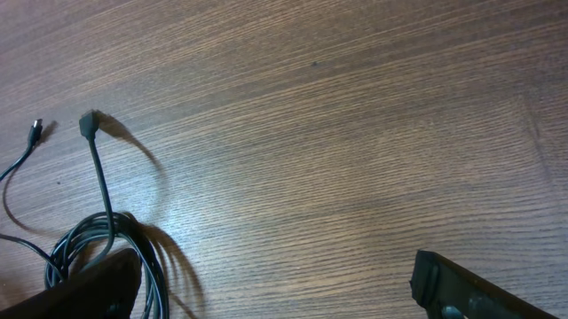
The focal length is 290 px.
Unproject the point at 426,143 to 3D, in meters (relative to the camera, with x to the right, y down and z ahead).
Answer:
(0.098, -0.010, 0.193)

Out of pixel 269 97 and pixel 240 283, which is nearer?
pixel 240 283

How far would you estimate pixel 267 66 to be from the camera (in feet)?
0.759

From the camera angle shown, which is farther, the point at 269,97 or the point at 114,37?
the point at 114,37

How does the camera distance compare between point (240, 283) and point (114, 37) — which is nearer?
point (240, 283)

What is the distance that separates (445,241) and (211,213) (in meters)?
0.162

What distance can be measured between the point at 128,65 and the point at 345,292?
26.6cm

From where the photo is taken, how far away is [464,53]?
7.78 inches

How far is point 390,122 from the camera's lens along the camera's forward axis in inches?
7.92

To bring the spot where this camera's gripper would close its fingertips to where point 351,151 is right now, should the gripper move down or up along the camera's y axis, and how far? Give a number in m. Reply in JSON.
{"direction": "up", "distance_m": 0.040}

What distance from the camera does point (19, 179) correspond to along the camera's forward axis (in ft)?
0.892

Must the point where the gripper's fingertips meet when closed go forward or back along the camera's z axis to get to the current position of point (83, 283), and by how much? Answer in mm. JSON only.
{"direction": "back", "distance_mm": 26}

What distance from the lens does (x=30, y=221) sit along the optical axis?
0.260m

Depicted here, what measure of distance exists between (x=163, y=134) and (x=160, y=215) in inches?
2.67

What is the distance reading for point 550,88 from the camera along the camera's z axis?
0.182m

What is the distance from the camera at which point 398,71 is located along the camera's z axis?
0.676 feet

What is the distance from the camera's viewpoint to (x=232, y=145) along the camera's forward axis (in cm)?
22.6

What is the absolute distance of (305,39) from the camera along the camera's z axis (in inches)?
8.96

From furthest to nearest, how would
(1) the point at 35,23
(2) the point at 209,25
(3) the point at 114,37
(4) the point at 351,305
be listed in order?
(1) the point at 35,23 > (3) the point at 114,37 > (2) the point at 209,25 > (4) the point at 351,305

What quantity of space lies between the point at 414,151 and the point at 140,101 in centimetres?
22.8

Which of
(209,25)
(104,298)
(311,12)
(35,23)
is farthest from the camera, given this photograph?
(35,23)

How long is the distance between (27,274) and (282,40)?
300mm

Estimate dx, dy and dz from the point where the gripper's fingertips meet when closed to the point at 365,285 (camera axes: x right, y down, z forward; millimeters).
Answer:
(55, 48, 92)

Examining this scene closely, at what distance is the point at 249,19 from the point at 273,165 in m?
0.127

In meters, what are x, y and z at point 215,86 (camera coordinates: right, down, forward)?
(-0.055, -0.060, 0.239)

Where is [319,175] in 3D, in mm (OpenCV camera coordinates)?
(28, 12, 206)

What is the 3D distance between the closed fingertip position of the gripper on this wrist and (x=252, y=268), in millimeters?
121
